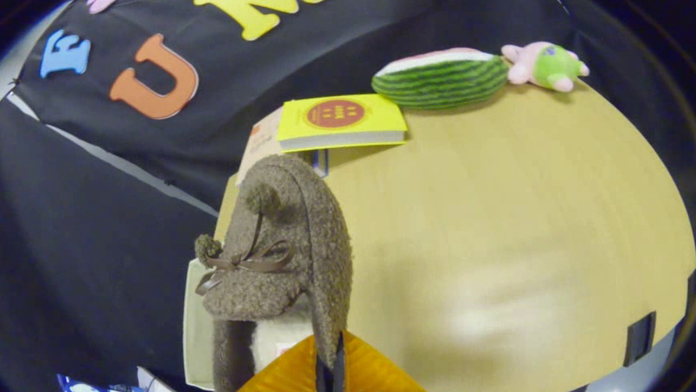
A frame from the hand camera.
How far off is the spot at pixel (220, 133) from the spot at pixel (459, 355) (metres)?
0.975 m.

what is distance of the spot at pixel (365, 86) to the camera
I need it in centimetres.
76.1 cm.

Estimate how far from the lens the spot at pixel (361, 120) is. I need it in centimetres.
54.8 cm.

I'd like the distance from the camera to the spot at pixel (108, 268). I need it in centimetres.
67.5 cm.

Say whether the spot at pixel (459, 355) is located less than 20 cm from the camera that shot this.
No.

